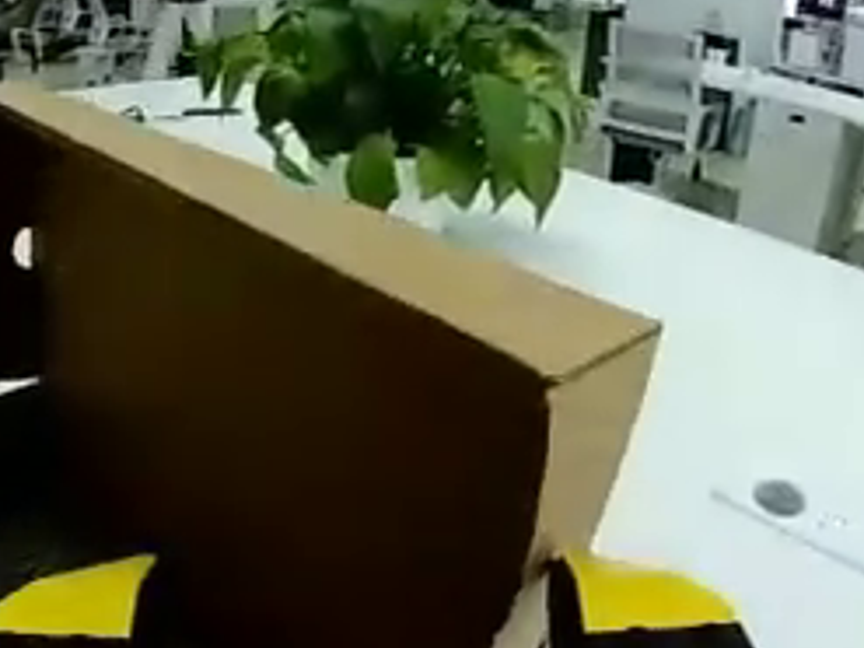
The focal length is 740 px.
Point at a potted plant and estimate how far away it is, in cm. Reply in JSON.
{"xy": [438, 82], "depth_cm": 63.4}
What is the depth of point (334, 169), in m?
0.68
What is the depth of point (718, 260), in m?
0.83
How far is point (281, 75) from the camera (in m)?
0.66
